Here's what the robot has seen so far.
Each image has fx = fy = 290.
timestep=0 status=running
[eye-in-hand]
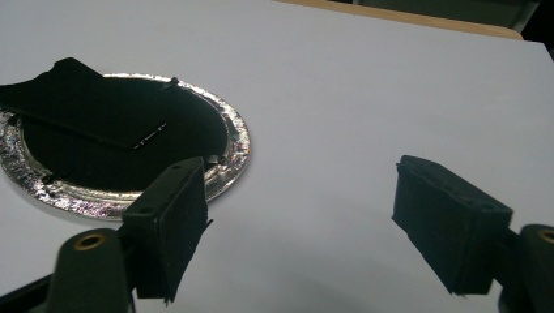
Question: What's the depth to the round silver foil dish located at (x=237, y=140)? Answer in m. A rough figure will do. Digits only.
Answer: 0.19

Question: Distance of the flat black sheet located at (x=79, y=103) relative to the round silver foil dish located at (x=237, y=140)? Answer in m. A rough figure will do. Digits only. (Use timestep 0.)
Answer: 0.12

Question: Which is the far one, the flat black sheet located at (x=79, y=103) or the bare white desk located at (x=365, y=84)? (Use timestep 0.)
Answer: bare white desk

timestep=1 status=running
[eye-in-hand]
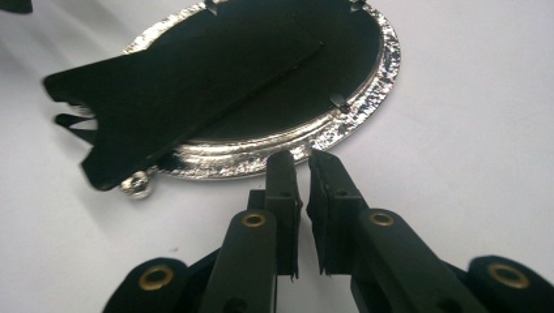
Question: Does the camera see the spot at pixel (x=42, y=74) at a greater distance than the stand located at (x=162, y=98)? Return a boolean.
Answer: true

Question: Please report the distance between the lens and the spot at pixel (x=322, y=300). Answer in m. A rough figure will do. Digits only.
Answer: 0.10

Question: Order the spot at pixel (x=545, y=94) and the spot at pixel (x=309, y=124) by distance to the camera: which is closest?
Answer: spot at pixel (x=309, y=124)

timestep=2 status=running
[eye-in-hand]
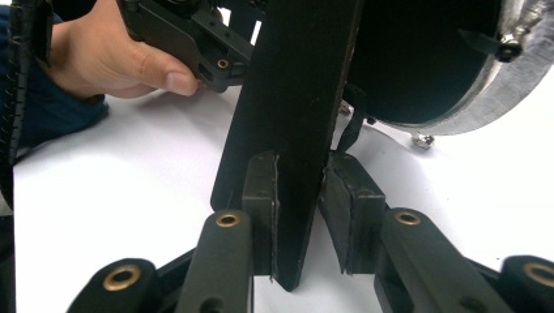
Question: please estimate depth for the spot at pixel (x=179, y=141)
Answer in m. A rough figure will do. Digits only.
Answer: 0.21

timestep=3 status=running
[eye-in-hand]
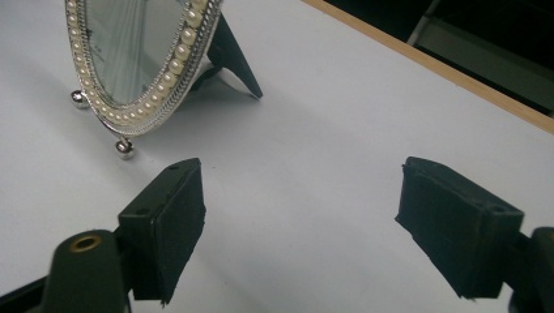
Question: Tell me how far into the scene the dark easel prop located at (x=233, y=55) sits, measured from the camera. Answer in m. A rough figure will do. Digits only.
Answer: 0.21

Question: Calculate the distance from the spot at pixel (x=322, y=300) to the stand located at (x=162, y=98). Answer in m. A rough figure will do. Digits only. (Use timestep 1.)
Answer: 0.10

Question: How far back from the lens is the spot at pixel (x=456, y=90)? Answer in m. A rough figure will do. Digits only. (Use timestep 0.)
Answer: 0.25

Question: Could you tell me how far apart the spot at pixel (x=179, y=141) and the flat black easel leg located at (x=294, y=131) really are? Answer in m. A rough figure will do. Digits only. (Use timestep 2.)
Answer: 0.14

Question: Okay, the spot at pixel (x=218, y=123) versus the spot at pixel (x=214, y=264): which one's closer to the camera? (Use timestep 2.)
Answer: spot at pixel (x=214, y=264)

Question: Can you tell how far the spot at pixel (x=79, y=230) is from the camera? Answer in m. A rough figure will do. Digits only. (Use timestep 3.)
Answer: 0.14

